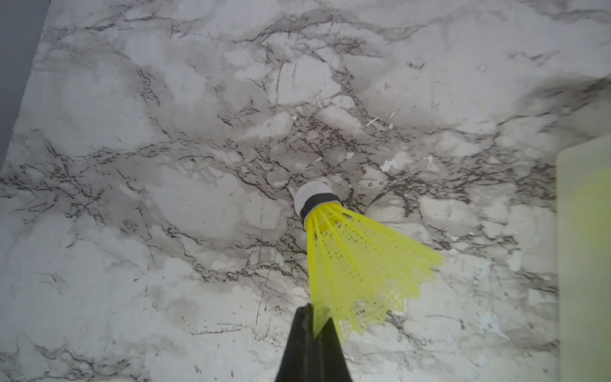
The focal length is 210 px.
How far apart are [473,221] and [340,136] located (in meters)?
0.11

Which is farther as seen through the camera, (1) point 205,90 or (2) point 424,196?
(1) point 205,90

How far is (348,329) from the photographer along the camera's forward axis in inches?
5.70

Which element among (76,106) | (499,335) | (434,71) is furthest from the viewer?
(76,106)

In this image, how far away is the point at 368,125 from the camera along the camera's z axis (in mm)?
162

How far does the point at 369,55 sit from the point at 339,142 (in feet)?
0.23

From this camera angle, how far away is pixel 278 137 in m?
0.17

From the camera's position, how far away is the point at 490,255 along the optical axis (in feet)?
0.47

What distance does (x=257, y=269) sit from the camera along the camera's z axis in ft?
0.51

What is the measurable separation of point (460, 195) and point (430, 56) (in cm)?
10.2

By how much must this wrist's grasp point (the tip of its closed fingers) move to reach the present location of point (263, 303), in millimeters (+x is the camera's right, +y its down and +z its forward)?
(-32, 22, 58)

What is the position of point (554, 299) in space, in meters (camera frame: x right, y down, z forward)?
(0.156, 0.062, 0.136)

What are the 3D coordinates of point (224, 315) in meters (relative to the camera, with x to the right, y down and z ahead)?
(-0.061, 0.082, 0.155)

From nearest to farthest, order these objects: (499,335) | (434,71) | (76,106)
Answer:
(499,335)
(434,71)
(76,106)

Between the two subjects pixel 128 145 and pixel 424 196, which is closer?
pixel 424 196

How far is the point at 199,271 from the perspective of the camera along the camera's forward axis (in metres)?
0.16

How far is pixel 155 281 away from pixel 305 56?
0.668 feet

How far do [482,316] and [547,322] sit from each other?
3.8 cm

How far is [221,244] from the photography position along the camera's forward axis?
6.35 inches

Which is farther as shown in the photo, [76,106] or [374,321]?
[76,106]

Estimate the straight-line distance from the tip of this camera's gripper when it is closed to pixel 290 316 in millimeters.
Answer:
64

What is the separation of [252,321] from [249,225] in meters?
0.06

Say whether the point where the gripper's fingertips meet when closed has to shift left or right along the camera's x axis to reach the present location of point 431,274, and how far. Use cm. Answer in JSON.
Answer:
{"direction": "right", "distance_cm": 8.3}

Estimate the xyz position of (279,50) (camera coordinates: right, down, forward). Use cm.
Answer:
(-2.4, -11.2, 17.8)

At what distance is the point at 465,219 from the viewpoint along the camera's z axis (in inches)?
5.83

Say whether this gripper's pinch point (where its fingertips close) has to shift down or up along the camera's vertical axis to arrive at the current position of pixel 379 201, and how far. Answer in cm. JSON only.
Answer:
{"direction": "up", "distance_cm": 4.6}

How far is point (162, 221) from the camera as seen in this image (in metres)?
0.17
